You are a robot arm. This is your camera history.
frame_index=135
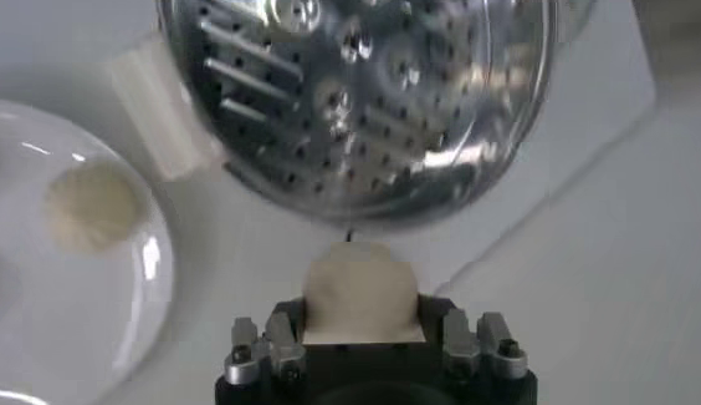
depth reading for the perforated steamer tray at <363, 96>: 354 mm
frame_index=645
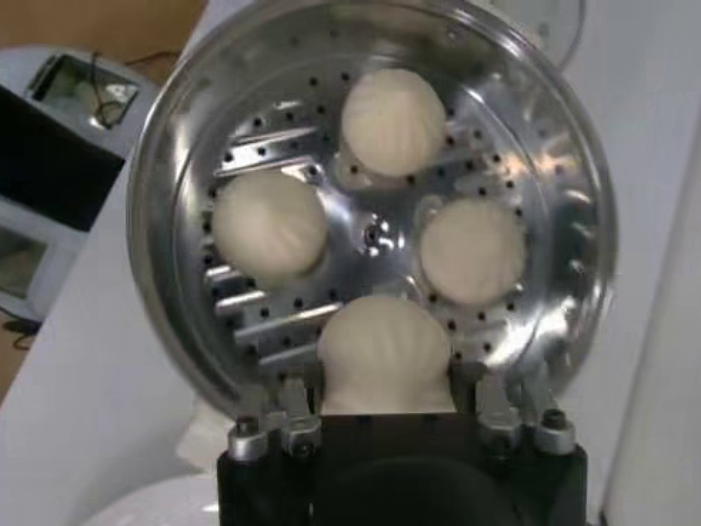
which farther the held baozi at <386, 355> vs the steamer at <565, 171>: the steamer
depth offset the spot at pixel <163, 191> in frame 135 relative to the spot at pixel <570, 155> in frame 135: -207 mm
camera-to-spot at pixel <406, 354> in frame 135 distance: 159 mm
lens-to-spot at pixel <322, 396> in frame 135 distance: 134 mm
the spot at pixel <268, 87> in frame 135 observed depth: 326 mm
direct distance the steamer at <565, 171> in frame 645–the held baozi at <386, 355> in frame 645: 199 mm
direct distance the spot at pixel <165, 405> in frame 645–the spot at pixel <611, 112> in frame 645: 595 mm
